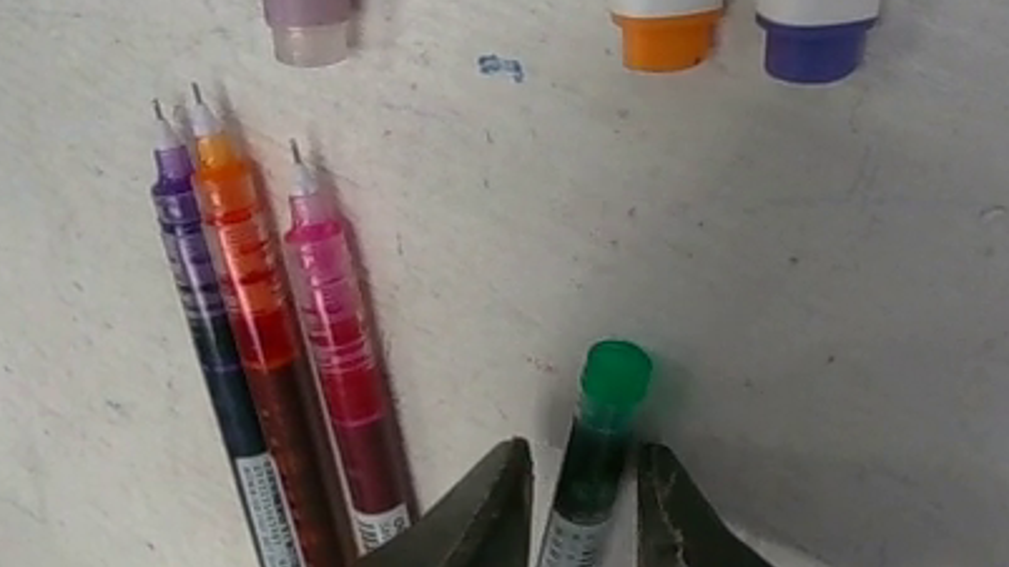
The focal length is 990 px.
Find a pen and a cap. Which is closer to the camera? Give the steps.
Pen: pixel (613, 385), depth ≈ 14.0 cm
Cap: pixel (804, 53), depth ≈ 10.3 cm
Depths: 10.3 < 14.0
Answer: cap
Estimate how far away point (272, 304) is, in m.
0.163
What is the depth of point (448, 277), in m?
0.151
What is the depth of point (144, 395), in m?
0.201
